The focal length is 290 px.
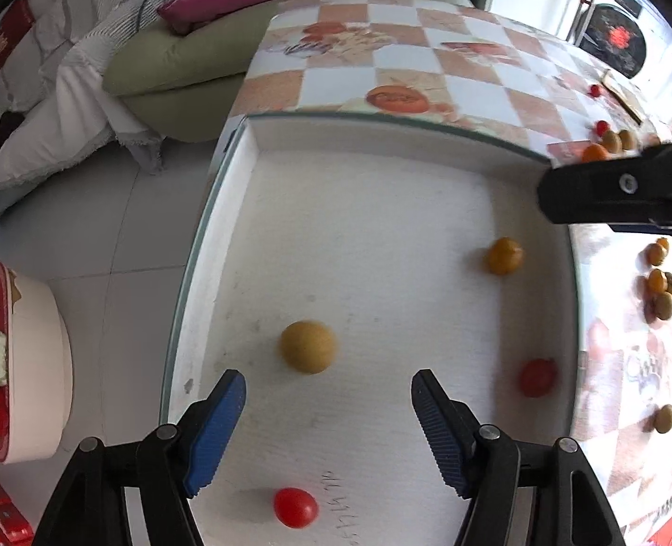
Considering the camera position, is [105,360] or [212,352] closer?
[212,352]

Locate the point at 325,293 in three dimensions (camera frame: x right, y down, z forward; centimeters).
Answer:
(-0.6, 1.1, 15.8)

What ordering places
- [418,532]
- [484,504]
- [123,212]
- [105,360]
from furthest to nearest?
[123,212]
[105,360]
[418,532]
[484,504]

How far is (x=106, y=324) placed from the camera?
767 millimetres

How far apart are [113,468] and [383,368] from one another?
0.422 ft

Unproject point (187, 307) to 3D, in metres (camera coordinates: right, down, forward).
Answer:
(-0.075, 0.017, 0.133)

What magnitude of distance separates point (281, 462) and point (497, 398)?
4.90 inches

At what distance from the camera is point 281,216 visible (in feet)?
0.58

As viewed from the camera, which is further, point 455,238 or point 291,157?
point 291,157

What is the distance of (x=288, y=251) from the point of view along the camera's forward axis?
168mm

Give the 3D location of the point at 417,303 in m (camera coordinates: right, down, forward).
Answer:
(0.044, 0.016, 0.153)

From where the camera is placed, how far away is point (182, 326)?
0.13 meters

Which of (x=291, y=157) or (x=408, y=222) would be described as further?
(x=291, y=157)

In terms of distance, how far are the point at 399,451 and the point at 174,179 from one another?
109.3 cm

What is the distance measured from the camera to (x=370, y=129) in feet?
0.55

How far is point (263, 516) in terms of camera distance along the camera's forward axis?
4.68 inches

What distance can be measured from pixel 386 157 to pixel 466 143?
2.20 inches

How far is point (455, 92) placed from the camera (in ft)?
0.69

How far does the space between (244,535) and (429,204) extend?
0.24 meters

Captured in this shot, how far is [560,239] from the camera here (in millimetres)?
138

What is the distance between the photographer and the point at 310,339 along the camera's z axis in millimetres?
130

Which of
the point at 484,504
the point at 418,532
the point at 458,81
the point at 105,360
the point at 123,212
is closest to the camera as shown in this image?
the point at 484,504

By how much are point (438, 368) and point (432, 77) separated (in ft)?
0.82
